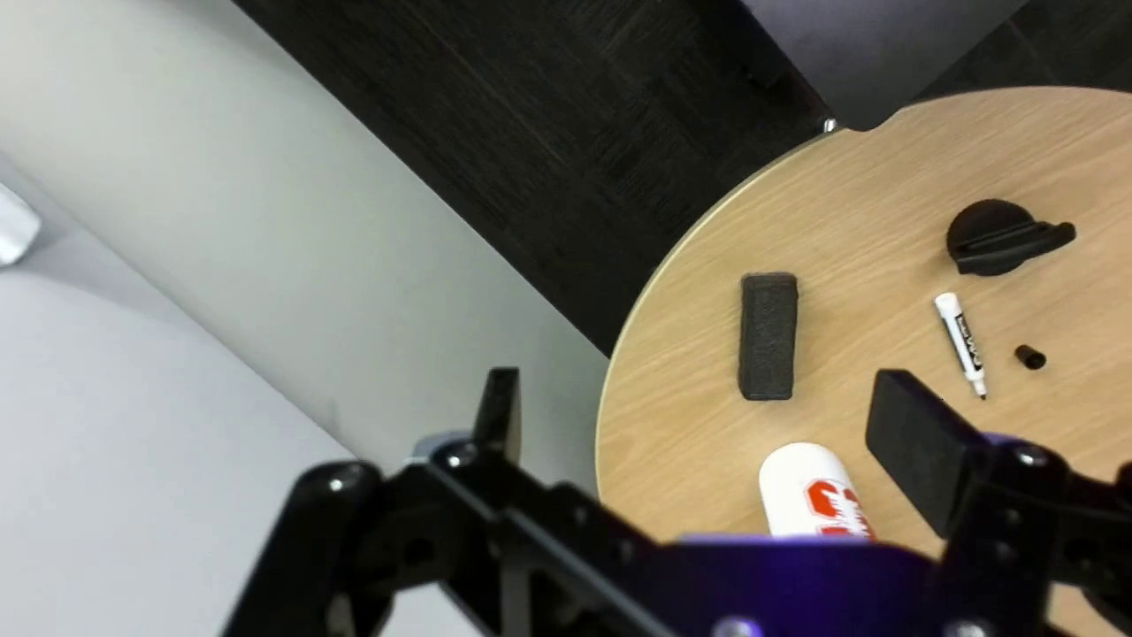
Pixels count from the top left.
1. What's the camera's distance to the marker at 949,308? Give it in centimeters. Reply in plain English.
The camera sees the marker at 949,308 at a depth of 61.2 cm.
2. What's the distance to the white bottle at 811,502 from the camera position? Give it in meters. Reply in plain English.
From where the picture was taken, the white bottle at 811,502 is about 0.591 m away.
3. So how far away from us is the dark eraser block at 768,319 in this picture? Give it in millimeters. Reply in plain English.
In this image, the depth of the dark eraser block at 768,319 is roughly 620 mm.
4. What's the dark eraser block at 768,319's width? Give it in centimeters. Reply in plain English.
The width of the dark eraser block at 768,319 is 5.1 cm.
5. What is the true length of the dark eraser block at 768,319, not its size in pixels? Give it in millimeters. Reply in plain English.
At its longest, the dark eraser block at 768,319 measures roughly 126 mm.
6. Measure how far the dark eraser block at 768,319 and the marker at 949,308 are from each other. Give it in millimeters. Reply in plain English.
Taking depth into account, the dark eraser block at 768,319 and the marker at 949,308 are 169 mm apart.
